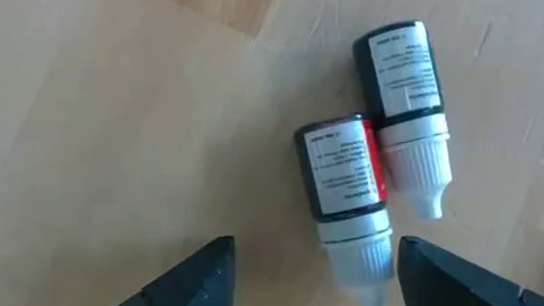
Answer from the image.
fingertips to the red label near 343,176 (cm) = 2.4
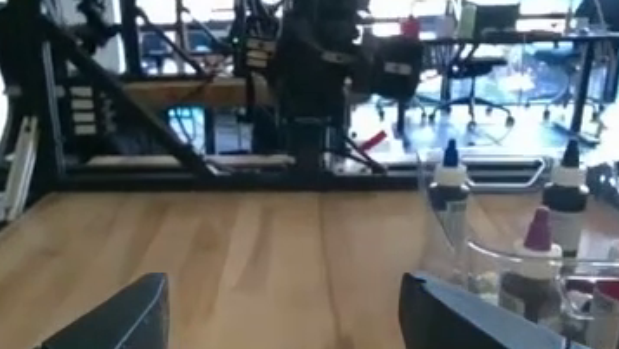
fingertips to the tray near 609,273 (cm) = 28.8
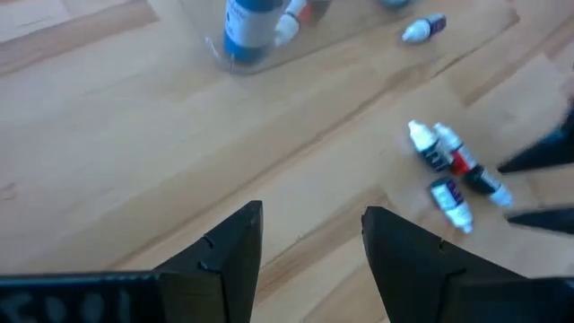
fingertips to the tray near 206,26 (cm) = 22.9
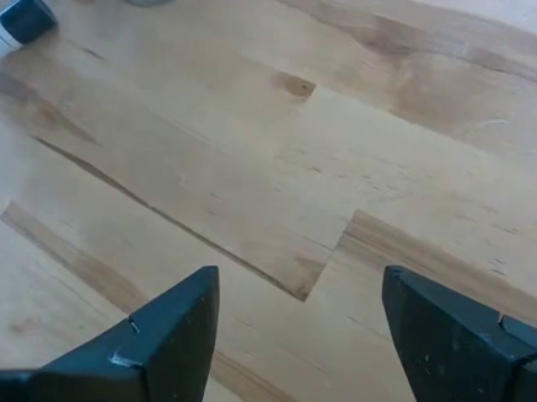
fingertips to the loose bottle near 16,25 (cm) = 22.2
